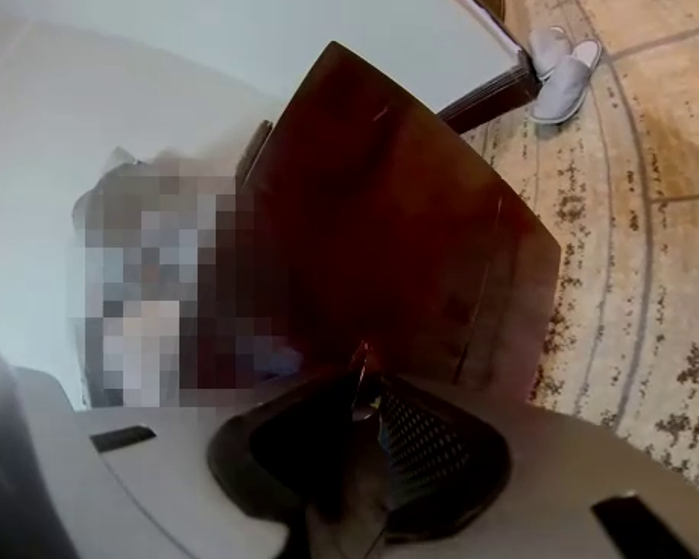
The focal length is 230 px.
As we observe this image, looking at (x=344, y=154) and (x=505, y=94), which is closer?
(x=344, y=154)

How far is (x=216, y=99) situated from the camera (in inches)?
24.98

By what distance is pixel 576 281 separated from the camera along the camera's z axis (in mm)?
259

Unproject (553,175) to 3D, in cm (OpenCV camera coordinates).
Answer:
(39.2, -19.0, 31.5)

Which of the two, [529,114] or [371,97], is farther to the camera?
[529,114]

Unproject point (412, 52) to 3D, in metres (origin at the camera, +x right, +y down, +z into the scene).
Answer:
(0.150, -0.564, 0.397)

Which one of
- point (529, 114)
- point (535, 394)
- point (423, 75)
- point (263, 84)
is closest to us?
point (535, 394)

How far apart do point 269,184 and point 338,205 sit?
0.128ft

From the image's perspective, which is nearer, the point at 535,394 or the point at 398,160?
the point at 398,160

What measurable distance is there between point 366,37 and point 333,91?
22.52 inches

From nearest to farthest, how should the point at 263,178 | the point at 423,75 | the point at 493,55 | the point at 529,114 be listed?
the point at 263,178
the point at 493,55
the point at 529,114
the point at 423,75

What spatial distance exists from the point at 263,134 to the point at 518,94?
614 mm

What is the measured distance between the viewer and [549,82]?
279 millimetres

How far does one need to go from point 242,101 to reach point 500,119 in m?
0.885

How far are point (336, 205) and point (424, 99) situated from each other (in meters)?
0.679

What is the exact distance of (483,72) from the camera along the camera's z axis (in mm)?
371

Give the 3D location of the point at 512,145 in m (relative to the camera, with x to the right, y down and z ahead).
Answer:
(0.389, -0.313, 0.411)

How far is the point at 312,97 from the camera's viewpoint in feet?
0.366

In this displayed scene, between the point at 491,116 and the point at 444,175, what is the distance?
609 mm

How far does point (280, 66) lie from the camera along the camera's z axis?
0.566m

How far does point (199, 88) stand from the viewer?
60.1cm

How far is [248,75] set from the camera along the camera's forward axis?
2.093 ft

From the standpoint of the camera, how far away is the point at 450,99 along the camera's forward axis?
498 millimetres
